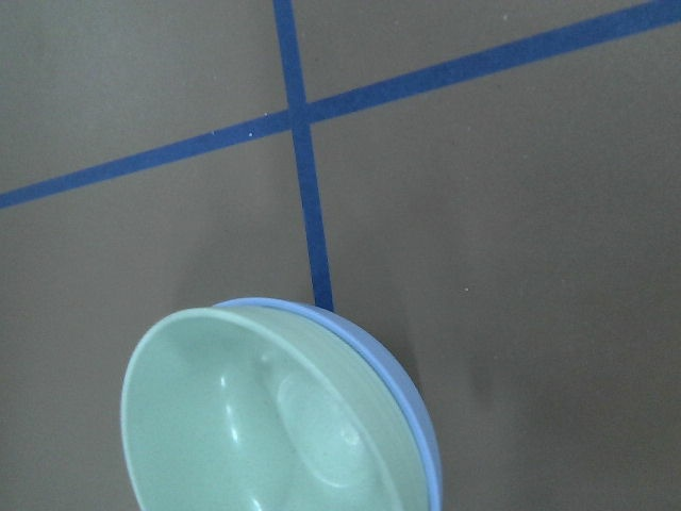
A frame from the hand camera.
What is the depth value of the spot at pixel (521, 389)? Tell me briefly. About 230 mm.
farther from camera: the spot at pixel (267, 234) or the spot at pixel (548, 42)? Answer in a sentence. The spot at pixel (267, 234), it's more distant.
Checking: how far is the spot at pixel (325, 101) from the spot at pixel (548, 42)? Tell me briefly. roughly 110 mm
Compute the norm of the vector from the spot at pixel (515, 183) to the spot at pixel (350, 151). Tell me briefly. Approximately 84 mm.
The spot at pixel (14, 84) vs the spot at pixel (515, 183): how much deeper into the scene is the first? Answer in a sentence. The spot at pixel (14, 84) sits 134 mm further back.
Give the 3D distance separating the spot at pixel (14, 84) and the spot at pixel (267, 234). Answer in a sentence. It comes to 241 mm.
